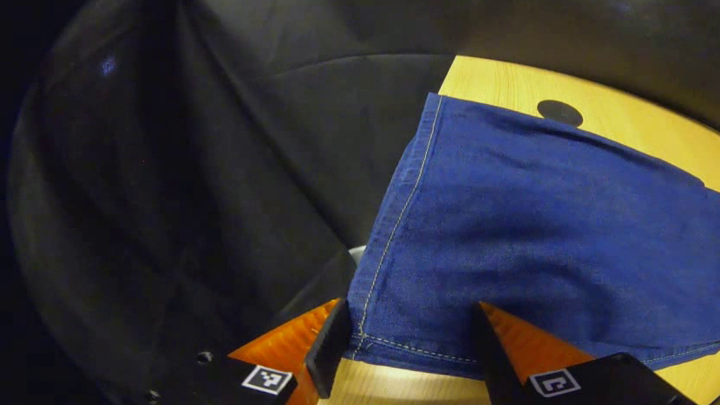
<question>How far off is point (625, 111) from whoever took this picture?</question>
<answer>approximately 7.2 inches</answer>
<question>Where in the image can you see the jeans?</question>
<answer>(553, 229)</answer>
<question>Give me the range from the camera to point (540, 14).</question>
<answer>approximately 7.4 inches</answer>
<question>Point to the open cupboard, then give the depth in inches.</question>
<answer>not in frame</answer>
